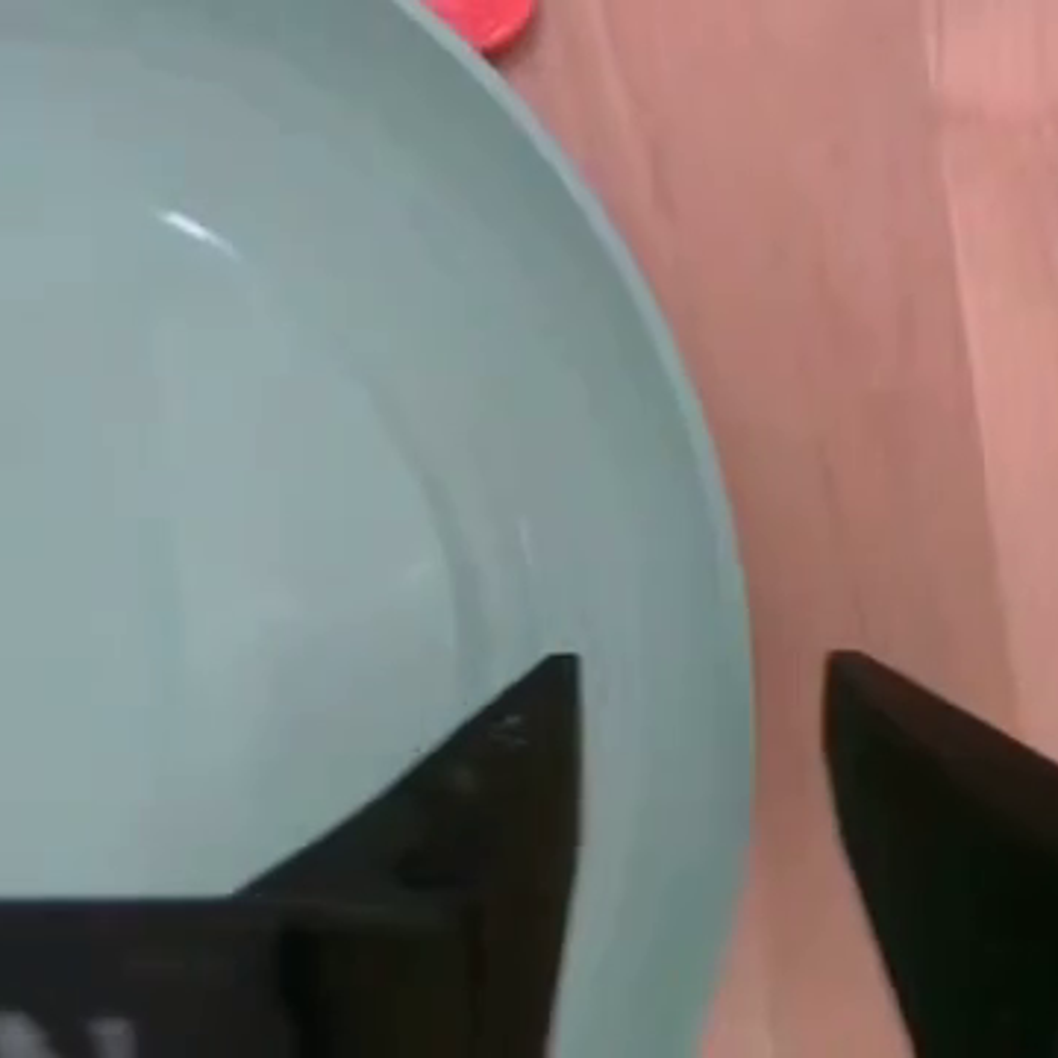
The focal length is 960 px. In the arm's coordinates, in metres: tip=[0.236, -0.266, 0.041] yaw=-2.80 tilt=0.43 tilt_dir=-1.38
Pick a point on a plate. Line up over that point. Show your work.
Plate: at (186, 430)
Where the gripper would land: (657, 674)
Offset right in the picture ≈ -0.080 m
Offset up in the picture ≈ 0.041 m
Picture right, in the arm's axes = (cos(yaw), sin(yaw)) = (cos(-2.80), sin(-2.80)) = (-0.942, -0.335)
Picture up, in the arm's axes = (-sin(yaw), cos(yaw)) = (0.335, -0.942)
Move = offset right × picture right + offset up × picture up = -0.080 × (-0.942, -0.335) + 0.041 × (0.335, -0.942) = (0.089, -0.012) m
New position = tip + move = (0.236, -0.266) + (0.089, -0.012) = (0.325, -0.278) m
Distance to move = √(0.089² + (-0.012)²) = 0.090 m
Already lined up (within 0.02 m)? 0.090 ≥ 0.02, so no
